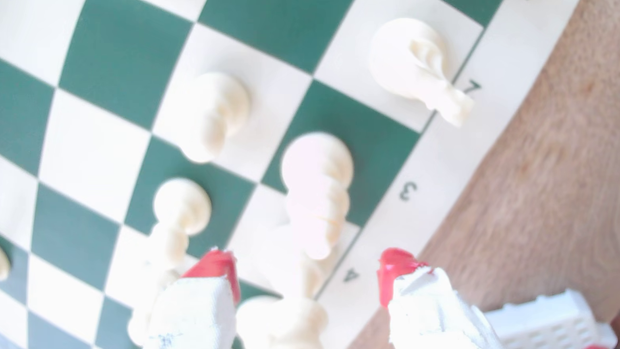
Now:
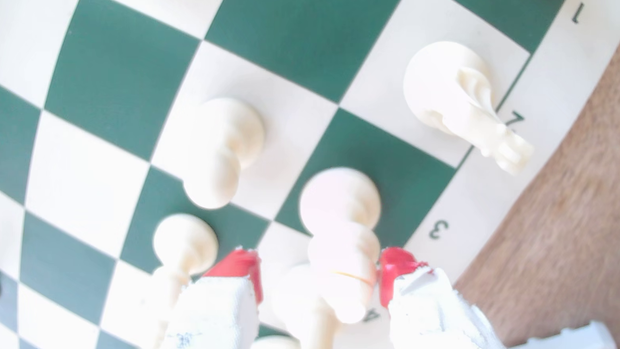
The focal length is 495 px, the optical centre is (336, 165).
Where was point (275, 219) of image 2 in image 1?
[261, 181]
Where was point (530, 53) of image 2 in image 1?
[484, 27]
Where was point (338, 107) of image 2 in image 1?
[313, 78]
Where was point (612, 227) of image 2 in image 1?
[579, 192]
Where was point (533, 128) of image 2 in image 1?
[489, 95]
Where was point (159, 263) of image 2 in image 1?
[158, 223]
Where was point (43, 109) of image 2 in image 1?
[57, 88]
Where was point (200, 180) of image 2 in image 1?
[193, 138]
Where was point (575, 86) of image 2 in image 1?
[529, 56]
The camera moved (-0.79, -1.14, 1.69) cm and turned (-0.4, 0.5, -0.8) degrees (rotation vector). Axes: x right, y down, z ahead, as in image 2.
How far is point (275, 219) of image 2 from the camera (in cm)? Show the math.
In image 1: (261, 181)
Lens distortion: small
Without the rotation = (261, 181) rotated by (0.4, -0.5, 0.8) degrees = (256, 176)
Disparity in y = 176 − 219 = -43 px
Pixels from centre = 176 − 165 = 11 px
Depth = (focal length × move down − pixels from centre × move ahead) ÷ disparity = (495 × (-1.14) − 11 × 1.69) ÷ (-43) = (-564.3 − 18.59) ÷ (-43) = -582.89 ÷ (-43) = 13.6 cm
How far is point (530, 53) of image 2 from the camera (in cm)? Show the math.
In image 1: (484, 27)
Lens distortion: too large to triangulate
Depth ≈ 11.5 cm
